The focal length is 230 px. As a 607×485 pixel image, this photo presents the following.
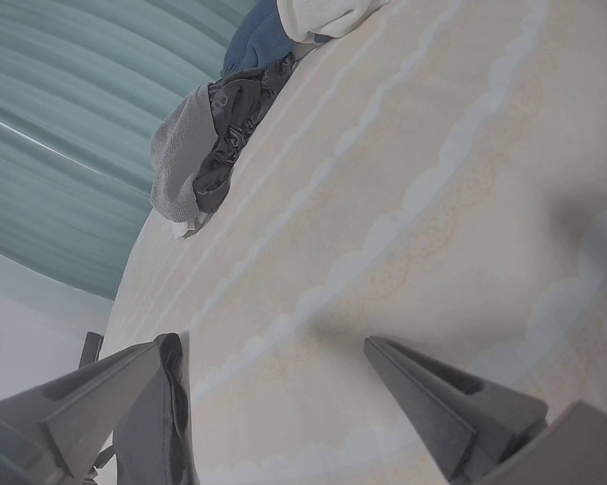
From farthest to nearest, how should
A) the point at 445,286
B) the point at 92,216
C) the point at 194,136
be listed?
1. the point at 92,216
2. the point at 194,136
3. the point at 445,286

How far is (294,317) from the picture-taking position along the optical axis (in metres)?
0.136

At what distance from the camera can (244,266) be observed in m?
0.196

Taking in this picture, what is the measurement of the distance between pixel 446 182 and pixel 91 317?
303.5 cm

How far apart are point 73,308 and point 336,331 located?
2.996 m

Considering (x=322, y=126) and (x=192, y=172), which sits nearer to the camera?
(x=322, y=126)

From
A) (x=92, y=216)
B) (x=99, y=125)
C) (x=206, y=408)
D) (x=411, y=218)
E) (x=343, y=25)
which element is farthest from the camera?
(x=92, y=216)

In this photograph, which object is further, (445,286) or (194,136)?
(194,136)

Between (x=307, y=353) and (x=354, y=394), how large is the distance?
0.114ft

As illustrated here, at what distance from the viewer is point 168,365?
193 millimetres

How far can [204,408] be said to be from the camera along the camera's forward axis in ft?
0.513

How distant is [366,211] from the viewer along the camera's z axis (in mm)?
129

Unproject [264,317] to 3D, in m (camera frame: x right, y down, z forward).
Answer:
(-0.026, 0.053, 0.154)

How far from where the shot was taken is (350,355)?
4.06 inches

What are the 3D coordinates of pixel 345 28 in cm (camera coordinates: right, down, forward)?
(6.5, -25.9, 21.6)

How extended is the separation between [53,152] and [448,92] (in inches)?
81.99

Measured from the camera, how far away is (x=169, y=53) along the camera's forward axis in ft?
3.041

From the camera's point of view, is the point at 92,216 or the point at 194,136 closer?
the point at 194,136

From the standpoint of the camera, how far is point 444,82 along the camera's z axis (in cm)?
11.3

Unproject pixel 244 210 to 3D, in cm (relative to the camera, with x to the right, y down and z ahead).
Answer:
(-6.2, -3.4, 23.7)

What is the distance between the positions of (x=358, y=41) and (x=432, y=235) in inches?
9.26

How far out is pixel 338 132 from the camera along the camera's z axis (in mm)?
172

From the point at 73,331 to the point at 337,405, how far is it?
3.001 meters
